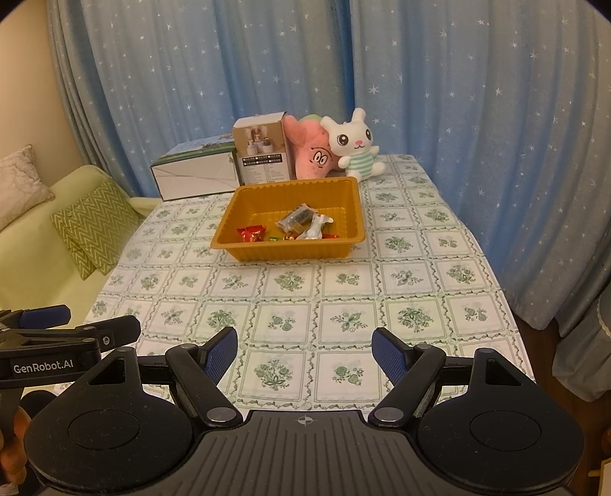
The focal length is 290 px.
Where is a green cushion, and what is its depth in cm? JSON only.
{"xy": [100, 223], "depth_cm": 110.7}
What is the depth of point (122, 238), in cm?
119.4
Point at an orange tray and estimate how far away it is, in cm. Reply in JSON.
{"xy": [266, 203], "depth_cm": 63.7}
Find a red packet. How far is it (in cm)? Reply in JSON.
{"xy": [253, 233], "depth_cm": 52.2}
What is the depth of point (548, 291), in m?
0.918
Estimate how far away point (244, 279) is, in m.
0.508
